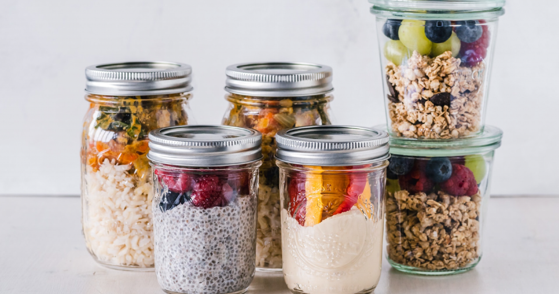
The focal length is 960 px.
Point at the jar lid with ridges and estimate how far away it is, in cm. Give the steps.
Location: (447, 145)
Edges: (391, 147), (500, 141)
Apparent span = sqrt((500 - 391)^2 + (147 - 141)^2) = 109 px
Real span ≈ 7.4 cm
Depth = focal length * real span / apparent span = 960 * 7.4 / 109 = 65.2 cm
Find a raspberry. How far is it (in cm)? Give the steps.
Location: (475, 49)
Edges: (464, 63), (489, 31)
Apparent span = sqrt((489 - 464)^2 + (63 - 31)^2) = 41 px
Real span ≈ 2.7 cm
Depth = focal length * real span / apparent span = 960 * 2.7 / 41 = 63.2 cm
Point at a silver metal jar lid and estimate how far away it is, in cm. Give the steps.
Location: (331, 146)
Edges: (277, 145), (387, 146)
Apparent span = sqrt((387 - 277)^2 + (146 - 145)^2) = 110 px
Real span ≈ 6.9 cm
Depth = focal length * real span / apparent span = 960 * 6.9 / 110 = 60.2 cm
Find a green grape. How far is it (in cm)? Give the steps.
Location: (415, 36)
Edges: (403, 20), (428, 54)
Apparent span = sqrt((428 - 403)^2 + (54 - 20)^2) = 42 px
Real span ≈ 2.7 cm
Depth = focal length * real span / apparent span = 960 * 2.7 / 42 = 61.7 cm
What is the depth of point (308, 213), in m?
0.60
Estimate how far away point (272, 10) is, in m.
0.84
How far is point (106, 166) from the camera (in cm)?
65.1
